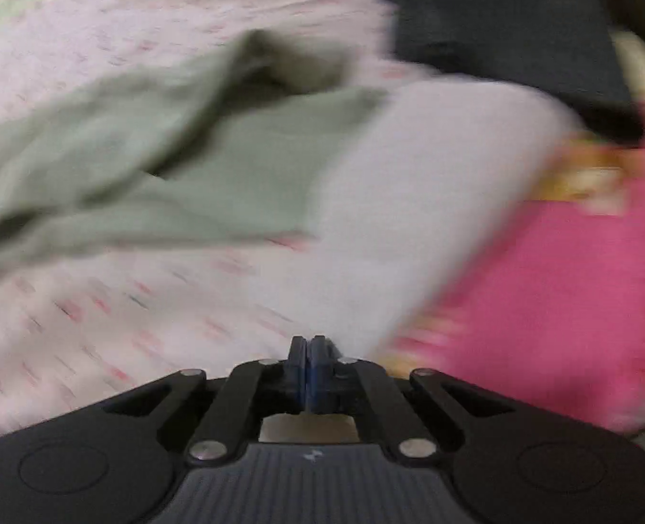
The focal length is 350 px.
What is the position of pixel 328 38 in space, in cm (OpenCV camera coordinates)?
(0.6, -17.7, 24.4)

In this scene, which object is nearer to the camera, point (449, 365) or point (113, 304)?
point (449, 365)

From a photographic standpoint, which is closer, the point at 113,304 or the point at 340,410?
the point at 340,410

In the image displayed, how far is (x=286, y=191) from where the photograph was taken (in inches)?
7.89

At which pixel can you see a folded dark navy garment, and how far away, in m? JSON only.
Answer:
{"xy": [508, 46], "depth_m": 0.199}

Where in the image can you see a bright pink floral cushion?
(556, 284)

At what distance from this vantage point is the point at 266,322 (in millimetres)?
173

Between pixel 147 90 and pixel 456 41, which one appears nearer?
pixel 456 41

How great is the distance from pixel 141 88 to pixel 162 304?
0.177 m

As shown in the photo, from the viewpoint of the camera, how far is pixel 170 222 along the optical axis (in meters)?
0.201

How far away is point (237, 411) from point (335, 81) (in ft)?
0.724

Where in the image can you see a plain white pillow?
(436, 189)

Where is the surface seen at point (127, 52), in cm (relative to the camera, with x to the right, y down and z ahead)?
(-19.0, -20.6, 26.9)

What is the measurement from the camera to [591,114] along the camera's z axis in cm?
18.1

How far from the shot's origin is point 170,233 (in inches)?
7.86

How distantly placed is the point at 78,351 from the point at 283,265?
0.138 metres

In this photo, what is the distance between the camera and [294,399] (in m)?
0.091

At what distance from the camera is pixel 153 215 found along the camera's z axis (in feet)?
0.668

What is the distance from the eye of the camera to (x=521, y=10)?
209 mm

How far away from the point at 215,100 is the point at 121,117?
88 millimetres
